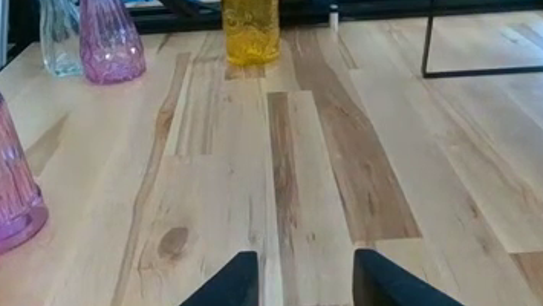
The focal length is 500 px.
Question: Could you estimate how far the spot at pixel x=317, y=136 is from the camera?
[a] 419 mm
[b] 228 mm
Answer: a

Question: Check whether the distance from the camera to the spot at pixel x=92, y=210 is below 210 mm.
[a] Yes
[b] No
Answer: b

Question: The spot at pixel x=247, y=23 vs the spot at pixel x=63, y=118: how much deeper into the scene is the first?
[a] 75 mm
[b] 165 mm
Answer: a

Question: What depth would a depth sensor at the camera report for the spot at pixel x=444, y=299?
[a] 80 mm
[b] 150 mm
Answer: a

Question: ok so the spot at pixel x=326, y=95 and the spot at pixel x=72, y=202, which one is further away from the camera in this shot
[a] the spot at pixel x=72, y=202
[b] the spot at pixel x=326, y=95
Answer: b

